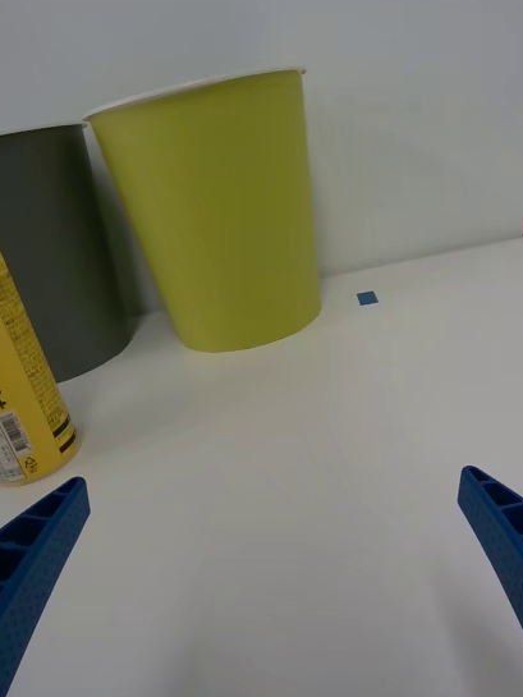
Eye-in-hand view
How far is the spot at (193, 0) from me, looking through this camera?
~50.1 centimetres

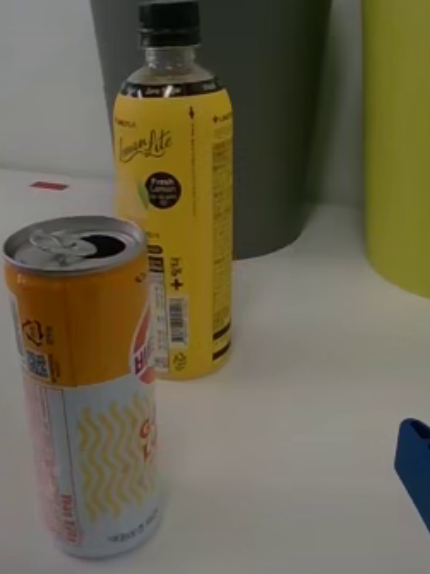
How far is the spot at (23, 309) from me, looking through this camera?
~22.8 centimetres

